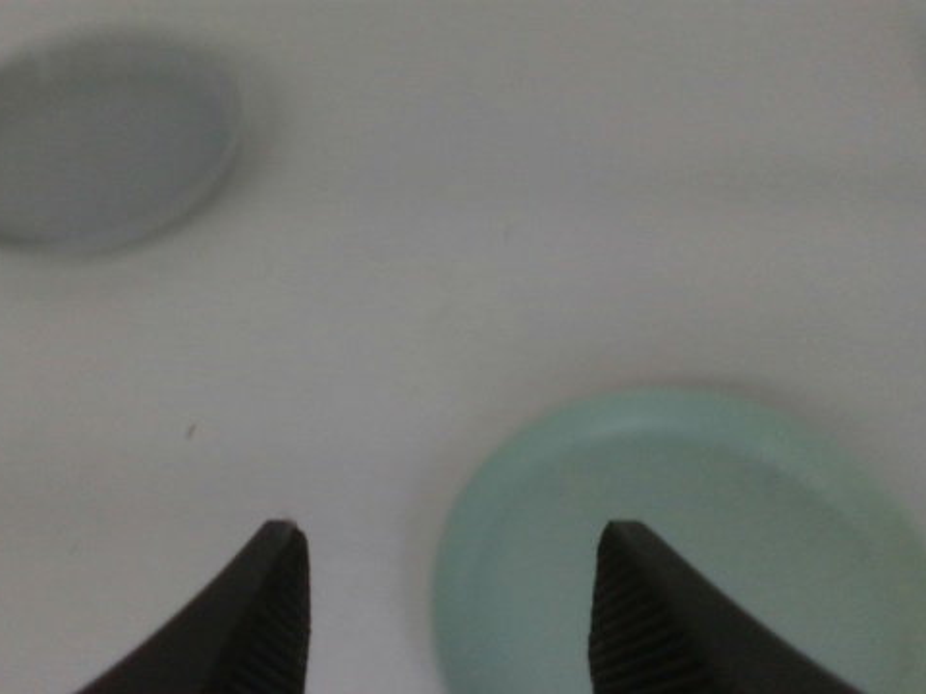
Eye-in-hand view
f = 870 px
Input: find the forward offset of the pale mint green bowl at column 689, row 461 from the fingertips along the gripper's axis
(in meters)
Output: 0.222
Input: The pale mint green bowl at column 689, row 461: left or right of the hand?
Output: right
